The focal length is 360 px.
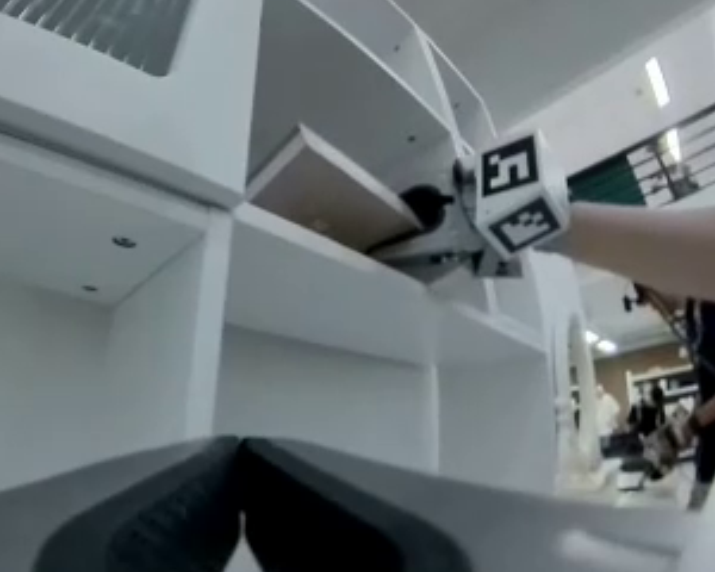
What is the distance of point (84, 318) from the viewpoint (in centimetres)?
29.5

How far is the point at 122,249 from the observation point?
195mm

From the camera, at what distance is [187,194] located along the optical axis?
17.5 centimetres

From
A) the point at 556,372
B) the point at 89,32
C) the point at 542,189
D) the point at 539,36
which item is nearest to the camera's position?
the point at 89,32

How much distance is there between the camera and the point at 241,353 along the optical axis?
18.57 inches

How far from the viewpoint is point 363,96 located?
50.3 centimetres

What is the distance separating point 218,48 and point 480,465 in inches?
32.21

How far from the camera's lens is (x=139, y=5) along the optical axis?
0.541 ft

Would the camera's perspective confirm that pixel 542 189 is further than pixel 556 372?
No

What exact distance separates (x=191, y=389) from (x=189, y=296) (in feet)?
0.168

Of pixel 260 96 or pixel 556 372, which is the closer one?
pixel 260 96

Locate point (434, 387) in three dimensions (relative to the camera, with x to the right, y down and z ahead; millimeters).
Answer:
(177, 223, 827)

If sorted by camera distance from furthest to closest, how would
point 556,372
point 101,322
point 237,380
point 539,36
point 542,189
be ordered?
1. point 539,36
2. point 556,372
3. point 237,380
4. point 101,322
5. point 542,189

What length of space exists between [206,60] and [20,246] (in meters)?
0.191

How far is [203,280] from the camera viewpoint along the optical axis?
172 millimetres

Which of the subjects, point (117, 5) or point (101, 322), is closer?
point (117, 5)

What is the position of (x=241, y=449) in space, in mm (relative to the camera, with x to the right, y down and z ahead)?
(-33, 51, 103)

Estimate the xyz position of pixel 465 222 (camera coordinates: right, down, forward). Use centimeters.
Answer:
(10.3, -5.8, 34.9)

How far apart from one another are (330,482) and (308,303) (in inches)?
11.58

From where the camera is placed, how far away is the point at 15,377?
231 mm

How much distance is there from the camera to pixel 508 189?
297mm

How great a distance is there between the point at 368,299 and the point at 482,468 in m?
0.562

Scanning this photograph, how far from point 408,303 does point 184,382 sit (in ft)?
0.868
